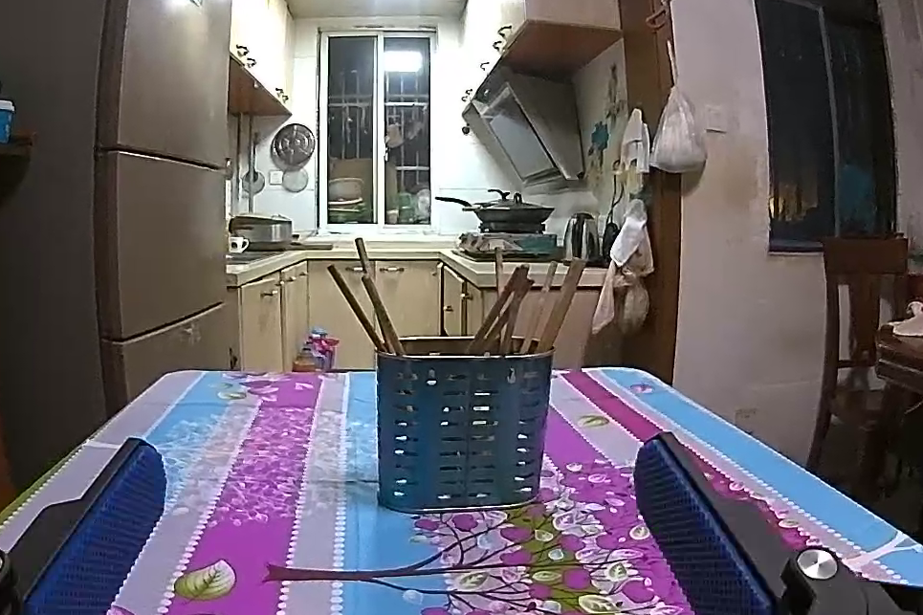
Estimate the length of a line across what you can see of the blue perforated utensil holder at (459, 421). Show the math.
True span: about 14.2 cm
Opposite edges: (378, 425), (544, 425)
Span in pixels = 544 - 378 = 166 px
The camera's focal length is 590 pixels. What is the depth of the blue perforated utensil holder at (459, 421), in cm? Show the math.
Depth = focal length * true span / span in pixels = 590 * 14.2 / 166 = 50.5 cm
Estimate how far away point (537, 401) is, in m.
0.478
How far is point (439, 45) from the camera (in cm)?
381.6
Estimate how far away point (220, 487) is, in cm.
51.3
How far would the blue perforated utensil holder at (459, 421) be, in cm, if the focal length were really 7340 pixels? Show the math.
Depth = focal length * true span / span in pixels = 7340 * 14.2 / 166 = 627.9 cm
